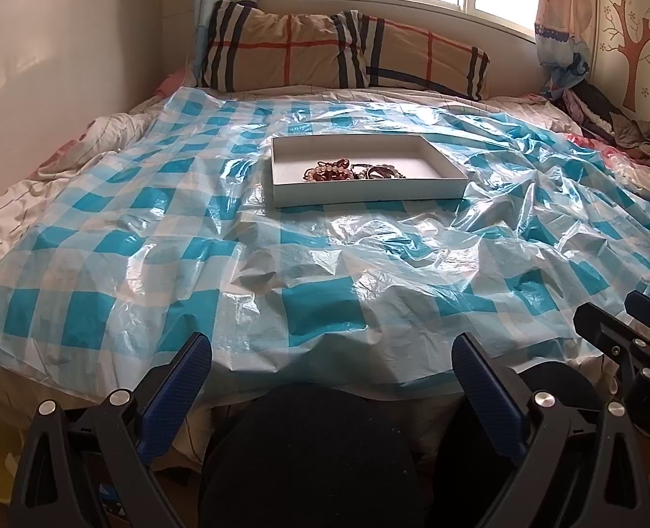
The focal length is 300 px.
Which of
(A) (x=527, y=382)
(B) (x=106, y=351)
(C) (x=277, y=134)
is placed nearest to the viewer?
(A) (x=527, y=382)

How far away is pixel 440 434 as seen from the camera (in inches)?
7.37

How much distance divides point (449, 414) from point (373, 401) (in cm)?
5.9

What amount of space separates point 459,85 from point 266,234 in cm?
118.6

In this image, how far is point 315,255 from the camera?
0.269 meters

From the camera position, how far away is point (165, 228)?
33.3cm

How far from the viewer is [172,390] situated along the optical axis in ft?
0.258

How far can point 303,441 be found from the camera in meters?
0.146

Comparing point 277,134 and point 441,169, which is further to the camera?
point 277,134

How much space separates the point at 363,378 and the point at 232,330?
0.101 metres

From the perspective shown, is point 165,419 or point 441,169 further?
point 441,169

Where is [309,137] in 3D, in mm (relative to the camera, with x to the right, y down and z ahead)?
(-29, -229, 507)

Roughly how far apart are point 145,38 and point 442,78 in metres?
1.268

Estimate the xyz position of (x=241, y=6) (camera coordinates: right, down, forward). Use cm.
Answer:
(-33.3, -99.3, 80.1)

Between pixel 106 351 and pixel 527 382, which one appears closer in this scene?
pixel 527 382

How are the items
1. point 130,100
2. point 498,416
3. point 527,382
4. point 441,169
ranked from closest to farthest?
1. point 498,416
2. point 527,382
3. point 441,169
4. point 130,100

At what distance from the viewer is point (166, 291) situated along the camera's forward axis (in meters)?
0.250

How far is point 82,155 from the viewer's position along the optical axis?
1.512 ft

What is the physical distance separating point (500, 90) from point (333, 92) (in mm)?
884

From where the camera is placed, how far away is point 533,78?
1.048m

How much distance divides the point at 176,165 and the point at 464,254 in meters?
0.467

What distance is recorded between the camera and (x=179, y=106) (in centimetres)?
73.2

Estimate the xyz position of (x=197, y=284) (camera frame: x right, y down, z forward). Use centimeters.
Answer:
(-11.3, 1.8, 24.7)
